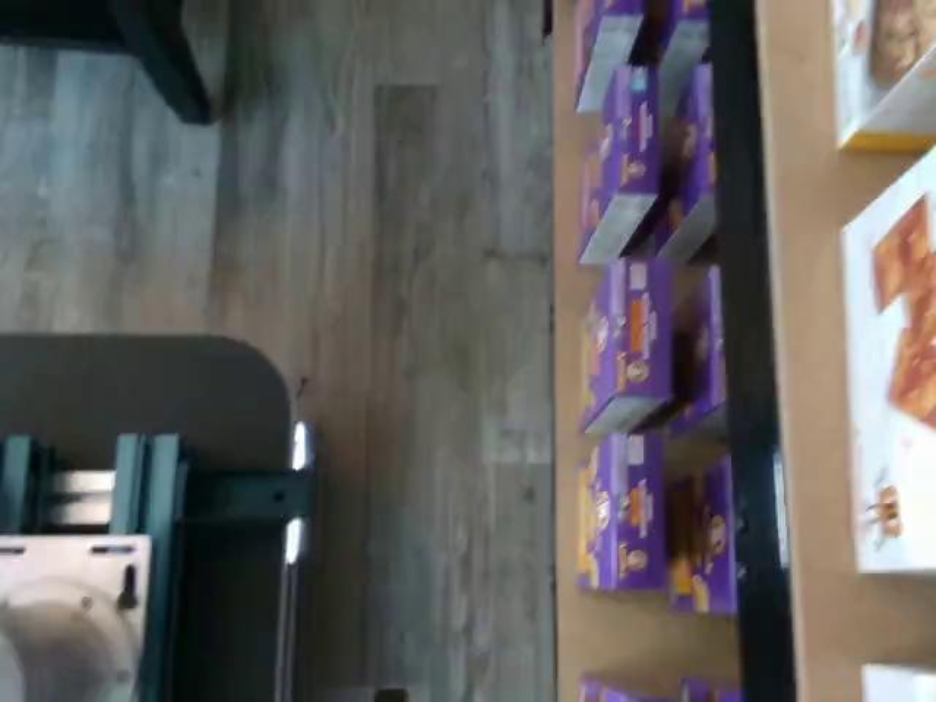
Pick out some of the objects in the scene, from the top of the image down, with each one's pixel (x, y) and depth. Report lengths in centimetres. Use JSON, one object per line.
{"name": "purple box", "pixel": [607, 31], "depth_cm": 93.1}
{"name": "black furniture leg", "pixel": [152, 32], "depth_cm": 94.8}
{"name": "purple box", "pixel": [686, 32], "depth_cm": 90.7}
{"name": "white food box", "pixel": [885, 56], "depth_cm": 33.8}
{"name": "purple box", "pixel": [629, 149], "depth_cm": 86.3}
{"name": "purple box", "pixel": [691, 218], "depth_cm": 92.2}
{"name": "white food box", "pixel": [888, 252], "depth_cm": 32.3}
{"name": "purple box", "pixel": [626, 329], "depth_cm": 82.4}
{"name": "purple box", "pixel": [699, 363], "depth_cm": 86.1}
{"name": "dark green metal frame", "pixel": [158, 492], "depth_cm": 64.3}
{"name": "purple box", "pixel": [699, 508], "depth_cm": 85.8}
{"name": "purple box", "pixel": [622, 541], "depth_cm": 77.8}

